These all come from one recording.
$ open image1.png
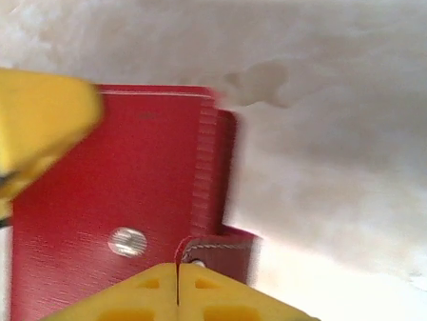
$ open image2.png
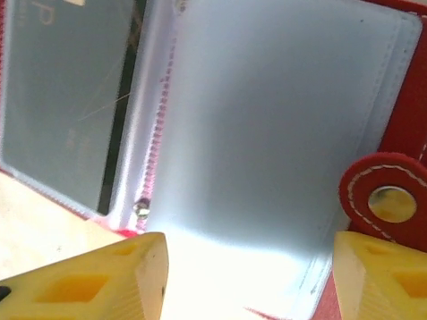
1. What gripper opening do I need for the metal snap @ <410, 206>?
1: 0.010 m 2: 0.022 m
1
